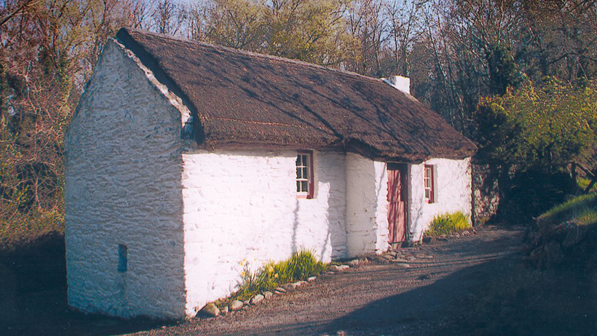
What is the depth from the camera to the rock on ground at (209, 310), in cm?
789.8
